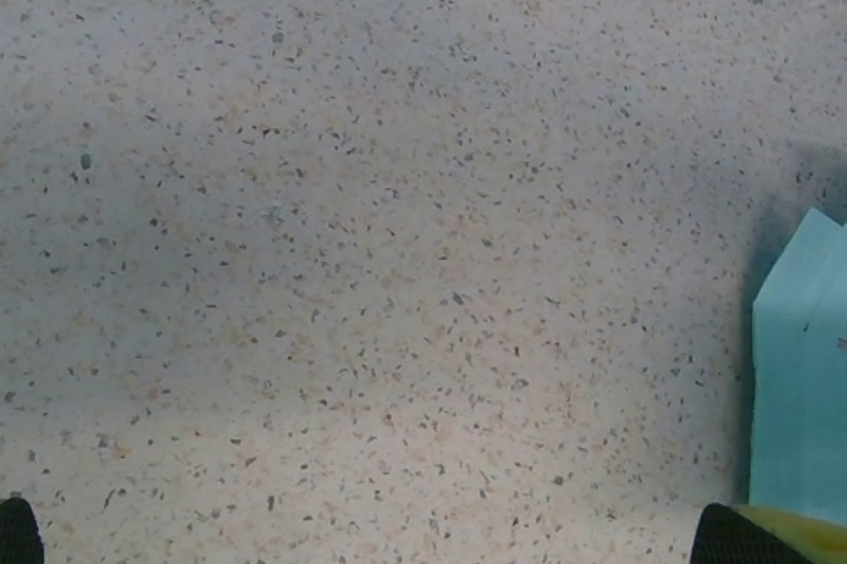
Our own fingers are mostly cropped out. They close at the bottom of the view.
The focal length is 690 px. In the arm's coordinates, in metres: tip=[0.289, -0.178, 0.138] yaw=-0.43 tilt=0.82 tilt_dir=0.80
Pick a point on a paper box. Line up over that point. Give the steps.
Paper box: pixel (840, 376)
Where the gripper would land: (229, 510)
Error right in the picture ~ 0.264 m
Error up in the picture ~ 0.055 m
Picture right, in the arm's axes = (cos(yaw), sin(yaw)) = (cos(-0.43), sin(-0.43)) = (0.909, -0.417)
Picture up, in the arm's axes = (-sin(yaw), cos(yaw)) = (0.417, 0.909)
Move = error right * picture right + error up * picture up = 0.264 * (0.909, -0.417) + 0.055 * (0.417, 0.909) = (0.263, -0.060) m
New position = tip + move = (0.289, -0.178) + (0.263, -0.060) = (0.552, -0.238) m
Length of the move = sqrt(0.263**2 + (-0.060)**2) = 0.270 m
Lined up before the move (within 0.02 m)? 0.270 >= 0.02, so no
